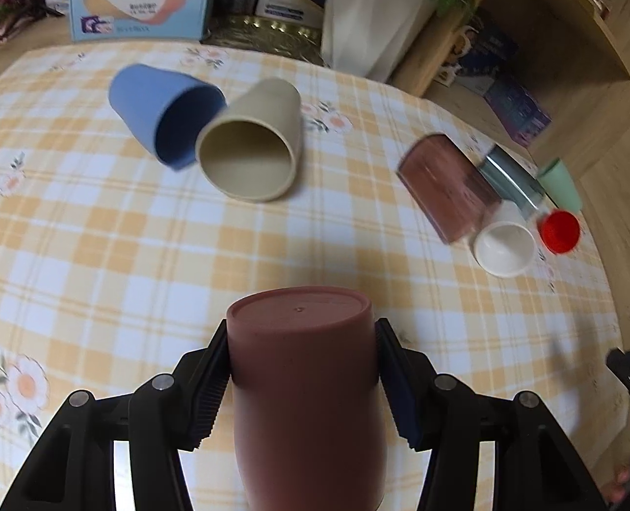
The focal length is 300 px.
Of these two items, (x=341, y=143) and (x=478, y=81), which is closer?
(x=341, y=143)

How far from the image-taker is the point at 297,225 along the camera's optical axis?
0.238 meters

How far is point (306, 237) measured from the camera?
23.5cm

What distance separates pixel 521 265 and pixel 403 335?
165 mm

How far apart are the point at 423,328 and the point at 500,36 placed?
2.539 feet

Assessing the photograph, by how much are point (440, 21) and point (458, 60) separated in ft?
0.922

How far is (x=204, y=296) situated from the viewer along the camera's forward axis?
0.616 feet

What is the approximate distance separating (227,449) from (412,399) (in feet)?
0.435

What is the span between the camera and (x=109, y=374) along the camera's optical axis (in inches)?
5.63

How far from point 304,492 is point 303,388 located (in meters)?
0.039

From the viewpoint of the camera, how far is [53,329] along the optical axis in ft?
0.454

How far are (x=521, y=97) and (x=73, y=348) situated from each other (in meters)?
0.908

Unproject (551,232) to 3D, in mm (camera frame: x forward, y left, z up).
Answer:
(366, -371, 32)

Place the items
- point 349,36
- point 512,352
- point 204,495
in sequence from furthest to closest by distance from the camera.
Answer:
point 349,36, point 512,352, point 204,495

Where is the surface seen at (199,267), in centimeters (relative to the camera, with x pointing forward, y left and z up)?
(19.6, 7.9, -0.9)

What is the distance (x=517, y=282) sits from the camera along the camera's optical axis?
299mm

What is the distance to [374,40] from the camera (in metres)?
0.355

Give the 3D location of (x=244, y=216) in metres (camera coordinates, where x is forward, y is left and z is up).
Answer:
(0.226, 0.054, 0.030)

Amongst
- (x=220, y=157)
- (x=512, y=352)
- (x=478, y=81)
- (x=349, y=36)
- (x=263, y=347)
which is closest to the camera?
(x=263, y=347)

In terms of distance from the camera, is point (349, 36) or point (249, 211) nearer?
point (249, 211)

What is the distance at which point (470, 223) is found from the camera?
0.251m

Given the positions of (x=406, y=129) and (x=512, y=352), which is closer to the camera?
(x=512, y=352)

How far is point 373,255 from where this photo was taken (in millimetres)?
247
